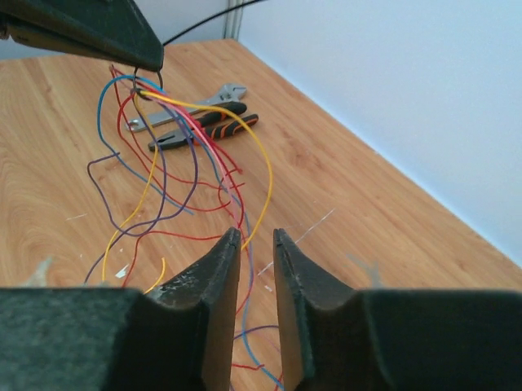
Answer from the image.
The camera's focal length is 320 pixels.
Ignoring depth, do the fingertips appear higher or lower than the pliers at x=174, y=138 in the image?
The fingertips are lower in the image.
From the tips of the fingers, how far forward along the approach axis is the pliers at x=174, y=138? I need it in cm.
Close to 28.9 cm.
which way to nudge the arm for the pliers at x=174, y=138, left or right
I'd say left.
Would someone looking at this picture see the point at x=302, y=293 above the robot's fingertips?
No.
